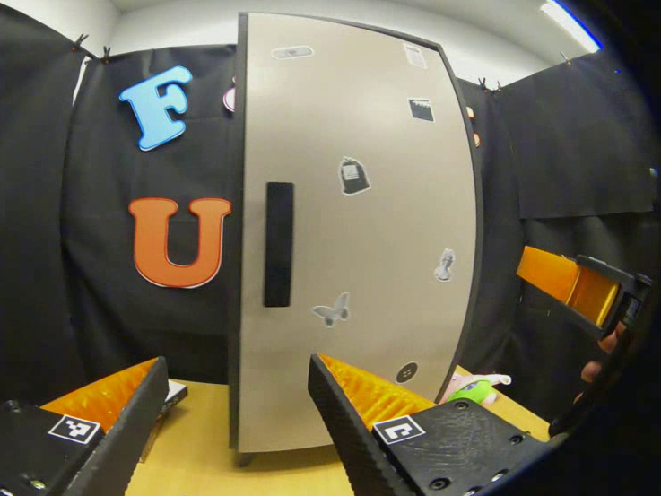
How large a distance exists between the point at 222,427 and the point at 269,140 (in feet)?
2.272

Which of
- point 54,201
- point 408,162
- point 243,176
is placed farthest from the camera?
point 54,201

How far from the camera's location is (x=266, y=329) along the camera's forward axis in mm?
349

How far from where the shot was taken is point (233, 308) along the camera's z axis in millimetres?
337

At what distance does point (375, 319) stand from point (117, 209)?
2.568 feet

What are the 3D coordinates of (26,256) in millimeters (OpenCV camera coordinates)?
(-823, 45, 455)

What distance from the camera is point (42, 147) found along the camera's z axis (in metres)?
0.470

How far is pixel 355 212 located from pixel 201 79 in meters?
0.825

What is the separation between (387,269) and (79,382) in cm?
107.5

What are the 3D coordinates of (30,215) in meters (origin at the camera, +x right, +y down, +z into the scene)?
(-0.822, -0.096, 0.462)

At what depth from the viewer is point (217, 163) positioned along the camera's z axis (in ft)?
2.445

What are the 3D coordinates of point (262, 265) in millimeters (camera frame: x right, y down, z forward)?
(-82, 24, 340)

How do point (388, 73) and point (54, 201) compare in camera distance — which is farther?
point (54, 201)

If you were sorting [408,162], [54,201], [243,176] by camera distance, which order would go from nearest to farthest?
[243,176] → [408,162] → [54,201]

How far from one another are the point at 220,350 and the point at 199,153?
0.662 meters

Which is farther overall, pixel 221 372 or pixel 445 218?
pixel 221 372

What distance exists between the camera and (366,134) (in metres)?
0.365

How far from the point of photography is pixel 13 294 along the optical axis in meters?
0.402

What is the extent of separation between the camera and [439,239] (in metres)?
0.402

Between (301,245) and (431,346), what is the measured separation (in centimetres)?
28.2

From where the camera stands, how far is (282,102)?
33.4 centimetres

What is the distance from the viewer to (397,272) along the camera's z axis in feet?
1.272
